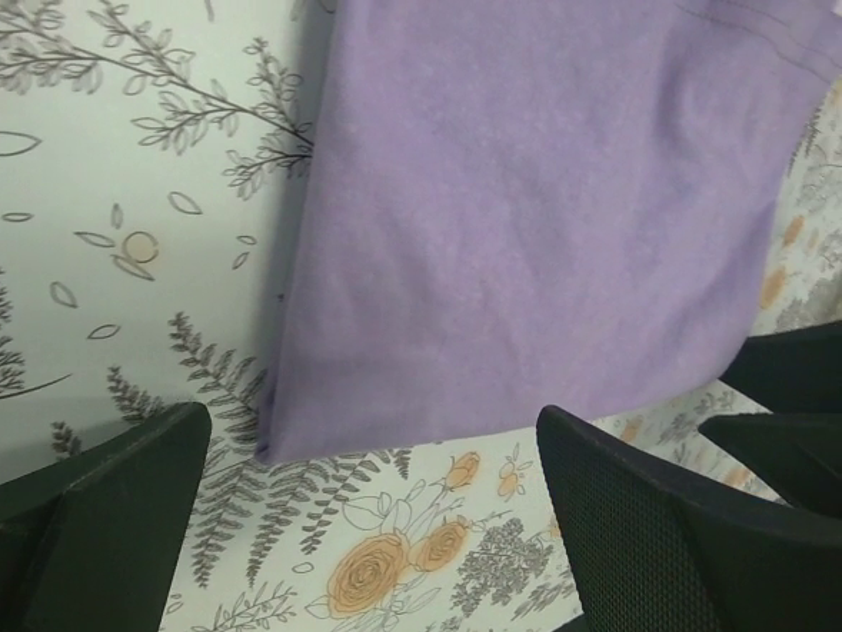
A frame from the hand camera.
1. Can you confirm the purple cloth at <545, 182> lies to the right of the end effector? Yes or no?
Yes.
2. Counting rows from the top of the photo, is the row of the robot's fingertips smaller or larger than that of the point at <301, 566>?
The row number is smaller for the robot's fingertips.
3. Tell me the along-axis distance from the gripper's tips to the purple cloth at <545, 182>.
7.6 centimetres along the approach axis.
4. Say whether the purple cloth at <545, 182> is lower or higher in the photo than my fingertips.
In the photo, the purple cloth at <545, 182> appears higher than the fingertips.
